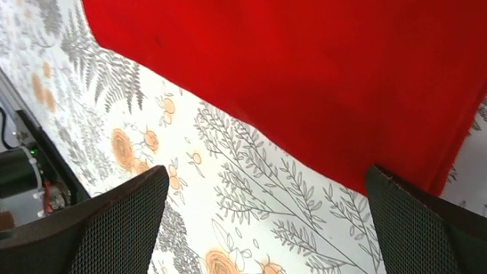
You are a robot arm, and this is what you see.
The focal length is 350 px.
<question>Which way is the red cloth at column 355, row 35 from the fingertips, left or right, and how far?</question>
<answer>It's 1.3 inches right.</answer>
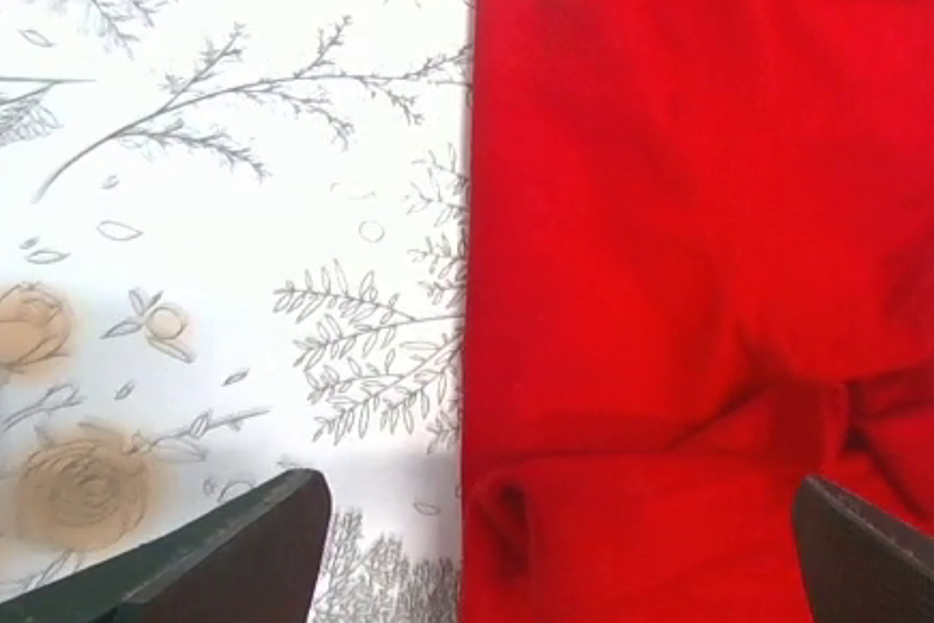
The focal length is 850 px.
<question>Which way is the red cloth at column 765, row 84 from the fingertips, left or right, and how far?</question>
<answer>It's 2.5 inches right.</answer>
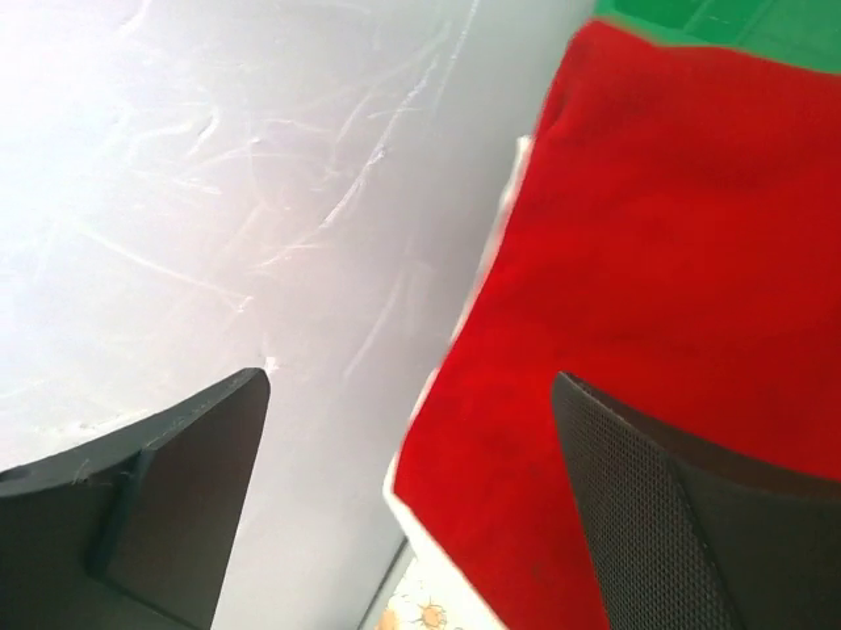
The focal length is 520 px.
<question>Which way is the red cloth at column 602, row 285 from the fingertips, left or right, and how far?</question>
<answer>It's 3.0 inches right.</answer>
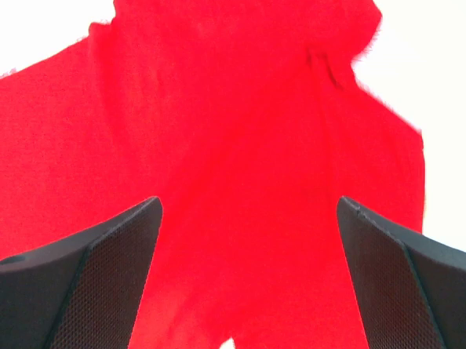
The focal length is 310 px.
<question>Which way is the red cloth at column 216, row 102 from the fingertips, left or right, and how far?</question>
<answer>It's 1.3 inches left.</answer>
